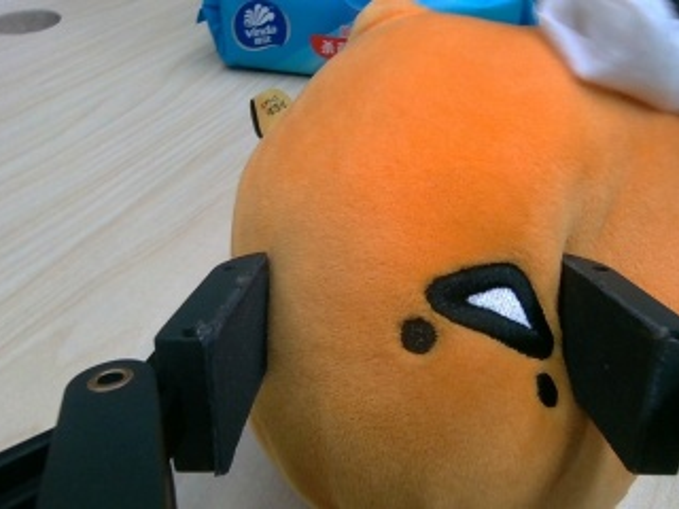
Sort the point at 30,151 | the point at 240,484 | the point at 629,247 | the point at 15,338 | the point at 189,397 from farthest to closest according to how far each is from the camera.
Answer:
the point at 30,151
the point at 15,338
the point at 240,484
the point at 629,247
the point at 189,397

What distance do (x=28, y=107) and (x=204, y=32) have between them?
136 mm

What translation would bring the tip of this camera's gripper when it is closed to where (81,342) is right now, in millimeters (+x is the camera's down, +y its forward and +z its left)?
(23, 54, 107)

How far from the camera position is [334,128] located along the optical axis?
91 mm

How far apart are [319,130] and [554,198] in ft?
0.155

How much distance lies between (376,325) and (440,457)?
2.3 centimetres

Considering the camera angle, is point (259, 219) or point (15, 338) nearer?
point (259, 219)

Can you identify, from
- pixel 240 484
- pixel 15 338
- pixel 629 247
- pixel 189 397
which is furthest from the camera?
pixel 15 338

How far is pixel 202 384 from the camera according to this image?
0.218 ft

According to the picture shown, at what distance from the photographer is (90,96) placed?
0.285 meters

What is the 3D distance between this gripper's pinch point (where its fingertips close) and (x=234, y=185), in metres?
0.139

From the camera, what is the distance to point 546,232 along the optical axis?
81mm

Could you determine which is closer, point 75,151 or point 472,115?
point 472,115

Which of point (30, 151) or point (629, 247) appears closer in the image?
point (629, 247)

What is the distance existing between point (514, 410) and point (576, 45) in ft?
0.256

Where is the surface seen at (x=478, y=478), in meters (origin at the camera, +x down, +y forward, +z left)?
(0.034, 0.068, -0.021)

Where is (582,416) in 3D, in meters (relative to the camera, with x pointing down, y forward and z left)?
(0.030, 0.081, -0.045)

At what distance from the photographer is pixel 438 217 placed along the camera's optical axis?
0.262ft

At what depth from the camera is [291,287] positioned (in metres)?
0.086

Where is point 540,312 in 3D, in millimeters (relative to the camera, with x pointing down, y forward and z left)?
(10, 79, -35)

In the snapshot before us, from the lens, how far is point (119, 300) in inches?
7.06

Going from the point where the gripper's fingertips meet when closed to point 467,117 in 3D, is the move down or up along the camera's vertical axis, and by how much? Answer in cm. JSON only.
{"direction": "up", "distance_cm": 3.4}

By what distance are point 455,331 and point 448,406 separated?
1.2cm

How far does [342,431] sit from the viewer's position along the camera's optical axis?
0.075 m

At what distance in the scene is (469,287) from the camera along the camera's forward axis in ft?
0.255

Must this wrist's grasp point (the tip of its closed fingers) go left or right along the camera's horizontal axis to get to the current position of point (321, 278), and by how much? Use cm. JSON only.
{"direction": "left", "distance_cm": 2.0}
